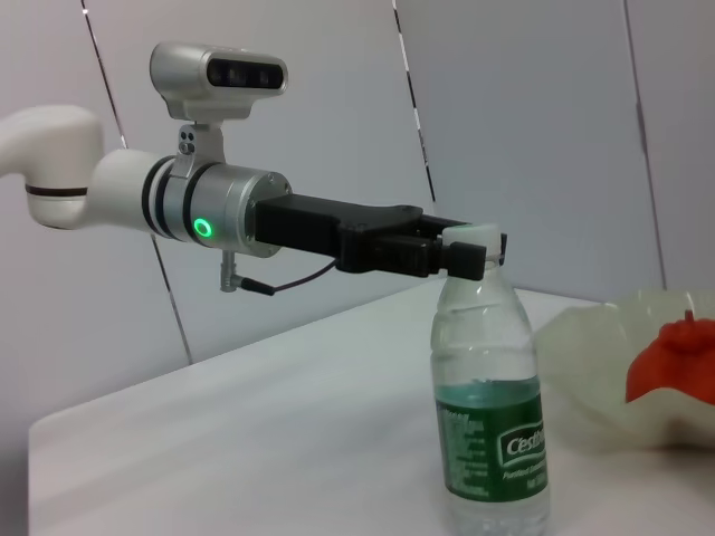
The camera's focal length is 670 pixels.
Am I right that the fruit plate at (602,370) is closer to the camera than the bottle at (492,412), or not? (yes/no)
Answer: No
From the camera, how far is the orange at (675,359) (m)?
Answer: Around 0.441 m
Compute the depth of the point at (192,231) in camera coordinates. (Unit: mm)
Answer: Around 434 mm
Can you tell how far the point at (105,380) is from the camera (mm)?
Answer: Around 845 mm
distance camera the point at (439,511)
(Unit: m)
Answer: Around 0.428 m
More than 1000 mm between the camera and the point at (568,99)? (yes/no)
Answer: No
